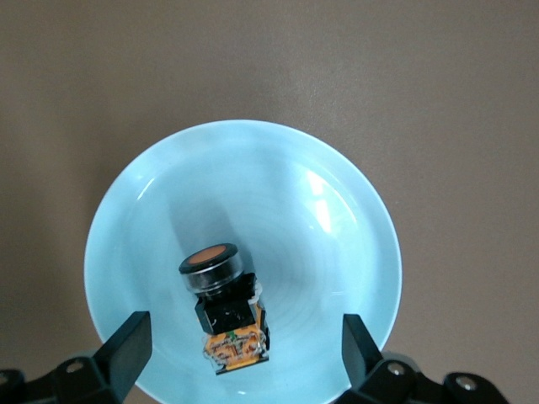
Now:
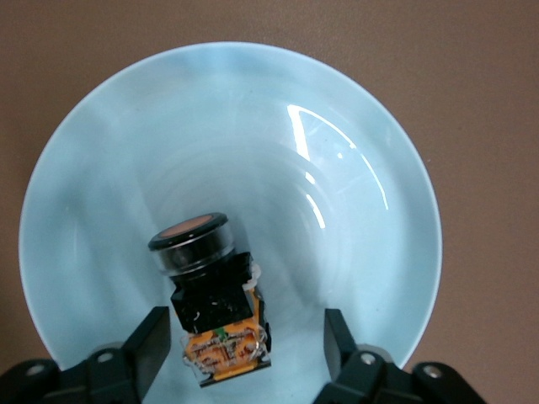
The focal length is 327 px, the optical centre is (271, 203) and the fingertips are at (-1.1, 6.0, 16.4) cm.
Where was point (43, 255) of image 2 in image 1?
[100, 271]
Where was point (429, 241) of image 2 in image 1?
[393, 265]
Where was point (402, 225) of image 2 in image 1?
[373, 253]
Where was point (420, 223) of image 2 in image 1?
[386, 252]
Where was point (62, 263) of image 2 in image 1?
[112, 276]
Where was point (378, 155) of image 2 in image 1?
[354, 200]
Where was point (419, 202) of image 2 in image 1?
[385, 236]
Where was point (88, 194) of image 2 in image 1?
[133, 227]
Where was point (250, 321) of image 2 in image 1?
[253, 327]
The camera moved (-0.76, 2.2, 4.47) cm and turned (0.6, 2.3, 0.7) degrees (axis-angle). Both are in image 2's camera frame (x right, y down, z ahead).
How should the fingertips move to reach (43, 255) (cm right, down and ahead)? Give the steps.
Same point in image 1: (100, 271)
Lens distortion: small
Without the rotation = (100, 271) rotated by (-0.6, -2.3, -0.7) degrees = (83, 278)
Disparity in x = 83 - 43 = 40 px
Pixels from centre = 83 - 271 = -188 px
Depth = (focal length · move right - pixels from centre · move ahead) / disparity = (327 · (-0.76) - (-188) · 4.47) / 40 = (-248.52 - (-840.36)) / 40 = 591.84 / 40 = 14.8 cm
Right of the camera ≈ -10.5 cm
Down from the camera ≈ 2.4 cm
From the fingertips = (right, down, depth) - fingertips = (-10.5, 2.4, 14.8) - (-1.1, 6.0, 16.4) = (-9.4, -3.6, -1.6) cm
Would the fingertips close on that exact spot? no
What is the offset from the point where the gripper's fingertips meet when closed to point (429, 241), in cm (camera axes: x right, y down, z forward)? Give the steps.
Same point in image 1: (393, 265)
Lens distortion: small
Without the rotation = (393, 265) rotated by (-0.6, -2.3, -0.7) degrees = (379, 266)
Disparity in x = 379 - 429 = -50 px
Pixels from centre = 379 - 271 = 108 px
Depth = (focal length · move right - pixels from centre · move ahead) / disparity = (327 · (-0.76) - 108 · 4.47) / (-50) = (-248.52 - 482.76) / (-50) = -731.28 / (-50) = 14.6 cm
Right of the camera = (x - centre x) · depth / focal length = (429 - 271) · 14.6 / 327 = 7.1 cm
Down from the camera = (y - centre y) · depth / focal length = (241 - 203) · 14.6 / 327 = 1.7 cm
From the fingertips = (right, down, depth) - fingertips = (7.1, 1.7, 14.6) - (-1.1, 6.0, 16.4) = (8.2, -4.3, -1.8) cm
Would the fingertips close on that exact spot? no
